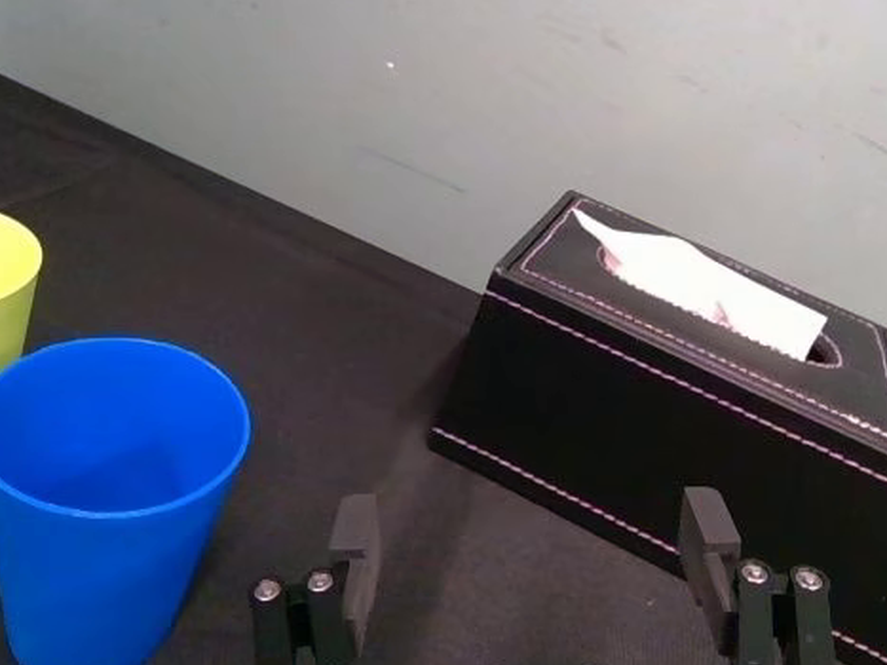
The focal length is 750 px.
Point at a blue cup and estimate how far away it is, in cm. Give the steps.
Position in the image: (105, 441)
Edge pixels: (91, 340), (152, 653)
Apparent size = √((152 − 91)² + (653 − 340)²) = 319 px
Real size ≈ 9.2 cm
Depth = focal length × real size / apparent size = 750 × 9.2 / 319 = 21.6 cm
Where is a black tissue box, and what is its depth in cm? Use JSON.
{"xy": [882, 462], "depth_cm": 26.4}
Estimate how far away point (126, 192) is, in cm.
44.1
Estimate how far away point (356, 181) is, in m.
0.767
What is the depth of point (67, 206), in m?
0.410
